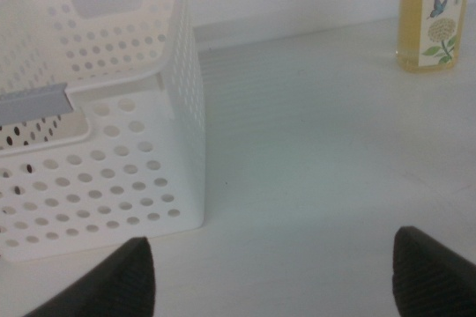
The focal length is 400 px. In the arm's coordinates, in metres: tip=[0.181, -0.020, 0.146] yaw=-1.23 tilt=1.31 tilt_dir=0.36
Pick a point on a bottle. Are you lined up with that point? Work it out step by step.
Bottle: pixel (431, 18)
Going straight down, the gripper lands: below the image
Offset right in the image ≈ 0.169 m
Offset up in the image ≈ 0.342 m
Image right, in the arm's axes = (cos(yaw), sin(yaw)) = (cos(-1.23), sin(-1.23)) = (0.334, -0.942)
Image up, in the arm's axes = (-sin(yaw), cos(yaw)) = (0.942, 0.334)
Move = offset right × image right + offset up × image up = 0.169 × (0.334, -0.942) + 0.342 × (0.942, 0.334) = (0.379, -0.045) m
Goal = tip + move = (0.181, -0.020) + (0.379, -0.045) = (0.560, -0.065) m
Length of the move = √(0.379² + (-0.045)²) = 0.382 m
Lined up (within 0.02 m)? 0.382 ≥ 0.02, so no
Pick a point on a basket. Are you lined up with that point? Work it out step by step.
Basket: pixel (93, 167)
Going straight down, the gripper lands: below the image
Offset right in the image ≈ -0.118 m
Offset up in the image ≈ 0.130 m
Image right, in the arm's axes = (cos(yaw), sin(yaw)) = (cos(-1.23), sin(-1.23)) = (0.334, -0.942)
Image up, in the arm's axes = (-sin(yaw), cos(yaw)) = (0.942, 0.334)
Move = offset right × image right + offset up × image up = -0.118 × (0.334, -0.942) + 0.130 × (0.942, 0.334) = (0.083, 0.155) m
Goal = tip + move = (0.181, -0.020) + (0.083, 0.155) = (0.264, 0.135) m
Length of the move = √(0.083² + 0.155²) = 0.176 m
Lined up (within 0.02 m)? 0.176 ≥ 0.02, so no
